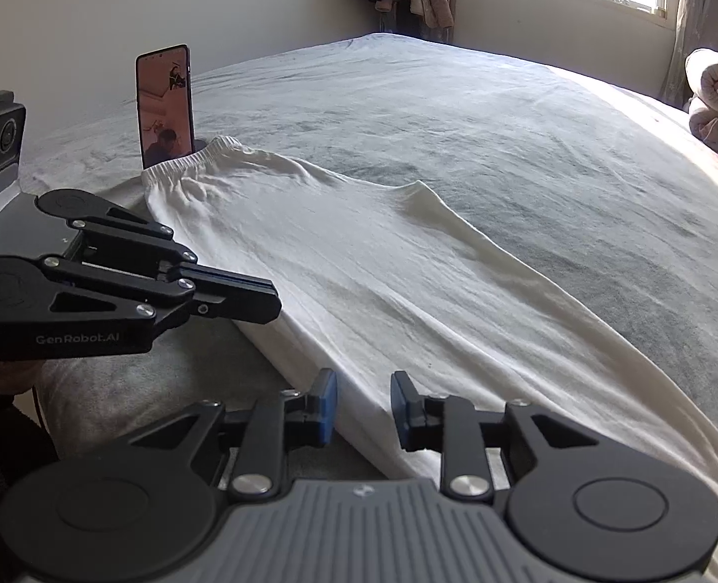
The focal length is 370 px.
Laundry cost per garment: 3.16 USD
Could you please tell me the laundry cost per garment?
The laundry cost per garment is 3.16 USD.

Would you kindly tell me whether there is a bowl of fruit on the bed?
No, there isn't.

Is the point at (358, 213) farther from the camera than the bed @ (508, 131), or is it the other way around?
The bed @ (508, 131).

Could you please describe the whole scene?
Two dark grippers are held over a bed with a grey cover, where a white garment is spread out. A phone stands upright near the gathered end of the garment. Sunlight falls across the far right side of the bed.

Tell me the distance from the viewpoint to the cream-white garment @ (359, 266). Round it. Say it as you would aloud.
Twenty-five centimetres.

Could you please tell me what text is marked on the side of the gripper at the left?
GenRobot.AI

